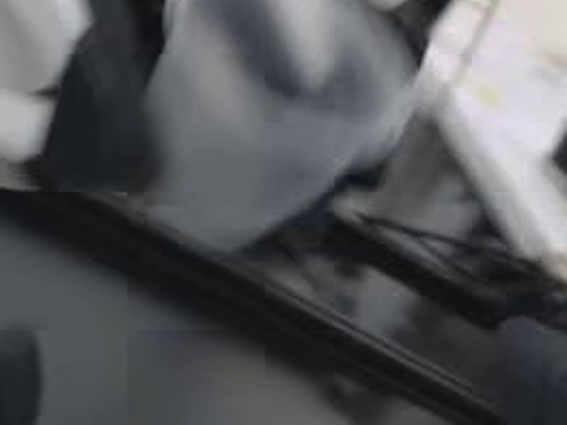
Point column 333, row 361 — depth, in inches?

~27.0 inches

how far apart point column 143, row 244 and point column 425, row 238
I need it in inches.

~10.3 inches

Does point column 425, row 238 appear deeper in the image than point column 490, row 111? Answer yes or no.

no

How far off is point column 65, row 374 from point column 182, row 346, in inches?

~3.3 inches

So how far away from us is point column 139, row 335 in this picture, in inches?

~23.2 inches

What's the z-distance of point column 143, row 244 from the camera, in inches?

~25.7 inches

